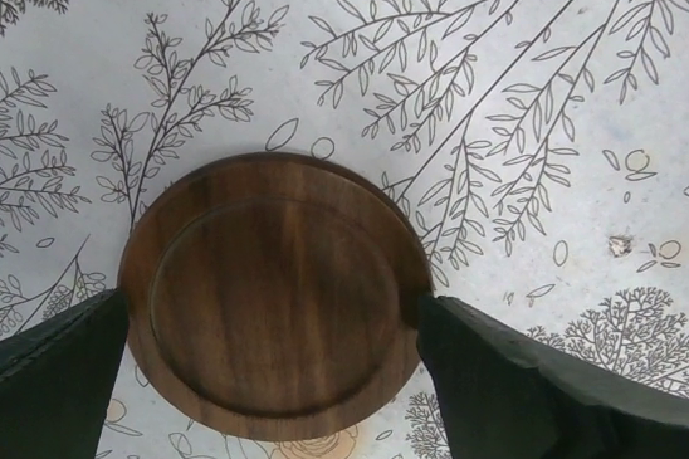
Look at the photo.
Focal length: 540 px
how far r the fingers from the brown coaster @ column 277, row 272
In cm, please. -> Around 1 centimetre, I'd say.
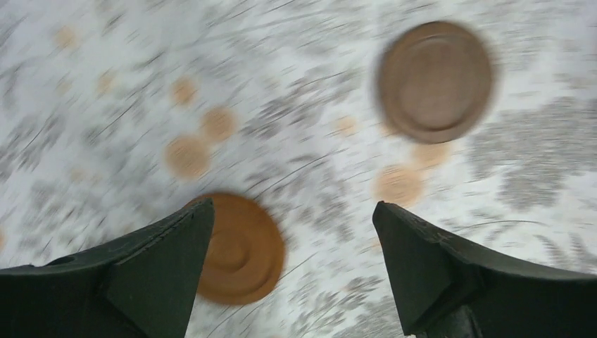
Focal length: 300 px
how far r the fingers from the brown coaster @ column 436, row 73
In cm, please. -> Around 16 centimetres, I'd say.
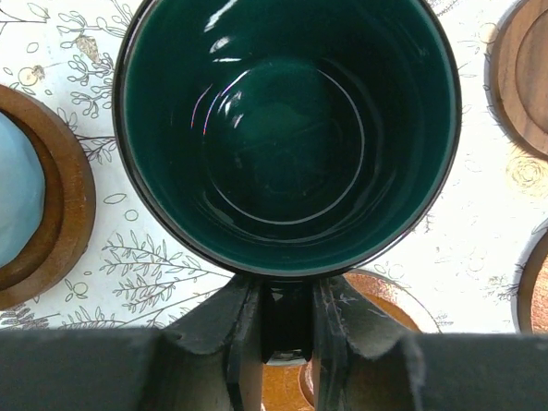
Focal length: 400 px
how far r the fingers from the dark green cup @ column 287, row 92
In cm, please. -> Around 6 centimetres, I'd say.
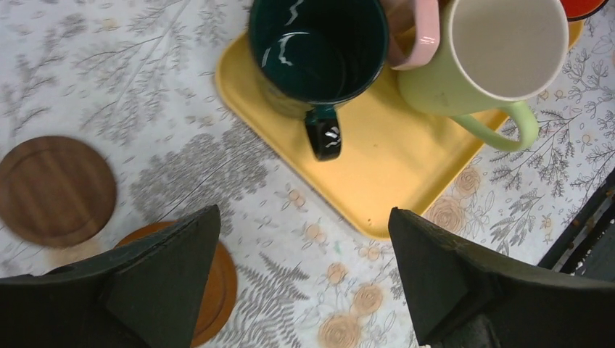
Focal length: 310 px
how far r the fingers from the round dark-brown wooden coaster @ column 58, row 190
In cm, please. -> Around 22 centimetres, I'd say.
